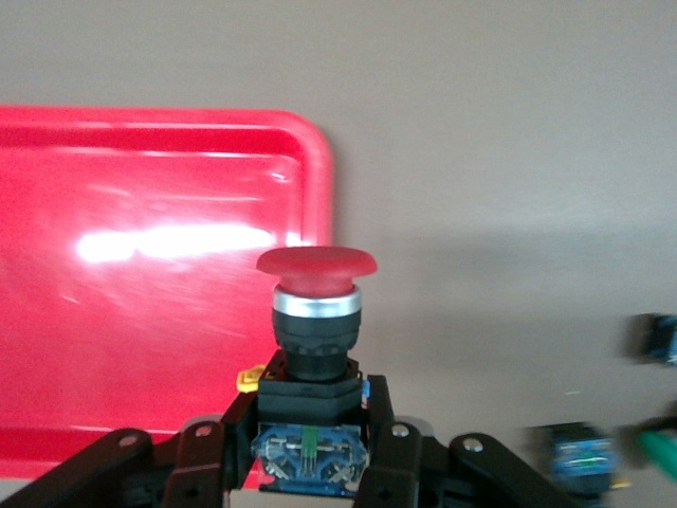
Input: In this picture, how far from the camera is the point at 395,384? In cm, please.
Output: Approximately 31.2 centimeters
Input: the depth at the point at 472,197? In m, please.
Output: Approximately 0.306 meters
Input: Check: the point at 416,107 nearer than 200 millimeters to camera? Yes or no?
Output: No
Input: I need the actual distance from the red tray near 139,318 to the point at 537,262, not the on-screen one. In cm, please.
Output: Approximately 30.6 centimeters
